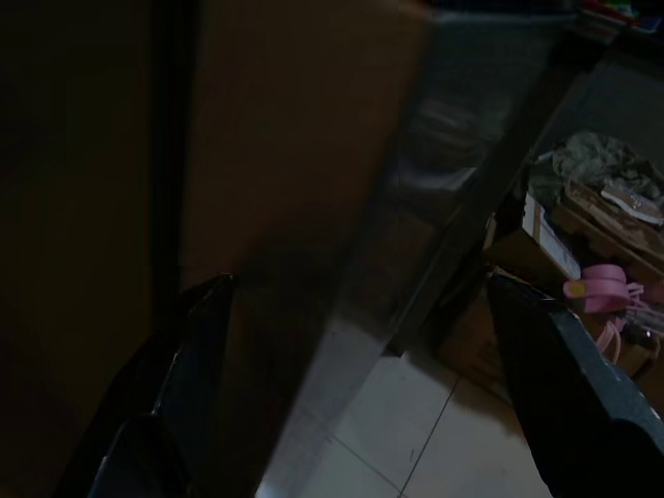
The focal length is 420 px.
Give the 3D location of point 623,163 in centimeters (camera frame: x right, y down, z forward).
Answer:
(88.7, -27.3, 127.8)

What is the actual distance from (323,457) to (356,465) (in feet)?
0.223

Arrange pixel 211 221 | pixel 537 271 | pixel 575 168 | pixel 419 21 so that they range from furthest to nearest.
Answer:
pixel 575 168 → pixel 537 271 → pixel 211 221 → pixel 419 21

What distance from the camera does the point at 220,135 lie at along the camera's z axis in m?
0.083

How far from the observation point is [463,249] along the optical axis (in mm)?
814

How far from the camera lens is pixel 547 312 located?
0.262ft

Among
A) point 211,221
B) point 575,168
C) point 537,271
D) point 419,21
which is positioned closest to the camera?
point 419,21

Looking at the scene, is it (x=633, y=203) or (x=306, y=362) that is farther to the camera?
(x=633, y=203)

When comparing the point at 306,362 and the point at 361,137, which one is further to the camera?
the point at 306,362

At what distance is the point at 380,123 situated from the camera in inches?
2.65

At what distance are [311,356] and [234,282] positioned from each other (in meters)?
0.028

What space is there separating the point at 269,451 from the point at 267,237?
0.317ft

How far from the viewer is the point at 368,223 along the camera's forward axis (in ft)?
0.281

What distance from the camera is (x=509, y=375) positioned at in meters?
0.087

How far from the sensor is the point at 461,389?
1002mm

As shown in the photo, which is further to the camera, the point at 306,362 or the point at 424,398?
the point at 424,398

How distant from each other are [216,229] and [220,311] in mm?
19

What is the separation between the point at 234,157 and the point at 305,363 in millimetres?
56

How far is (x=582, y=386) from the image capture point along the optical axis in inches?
2.68

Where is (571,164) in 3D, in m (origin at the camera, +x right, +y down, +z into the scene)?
(0.733, -0.272, 1.291)

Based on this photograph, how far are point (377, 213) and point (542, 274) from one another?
0.883 metres

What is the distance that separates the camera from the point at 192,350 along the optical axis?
7.5 cm

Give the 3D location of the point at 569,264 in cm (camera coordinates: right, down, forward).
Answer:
(50.2, 2.7, 89.3)
